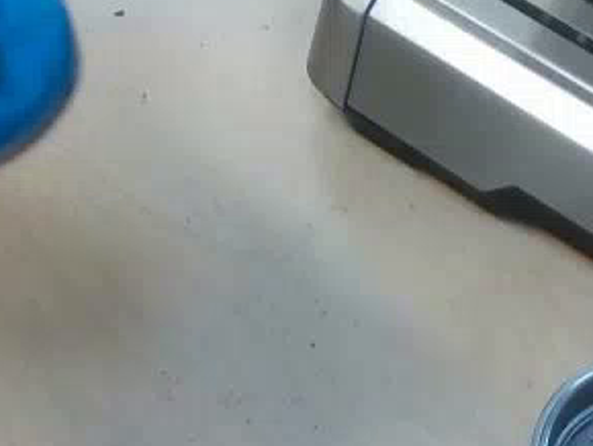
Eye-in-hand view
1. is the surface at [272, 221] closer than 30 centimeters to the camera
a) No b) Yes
a
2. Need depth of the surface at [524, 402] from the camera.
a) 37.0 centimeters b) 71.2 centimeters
a
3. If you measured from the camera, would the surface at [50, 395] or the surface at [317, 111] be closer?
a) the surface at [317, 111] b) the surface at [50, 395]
b
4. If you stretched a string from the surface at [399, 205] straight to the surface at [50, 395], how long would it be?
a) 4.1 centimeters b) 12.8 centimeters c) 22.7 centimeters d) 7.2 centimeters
b
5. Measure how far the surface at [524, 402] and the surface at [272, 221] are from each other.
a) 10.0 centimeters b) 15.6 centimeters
a
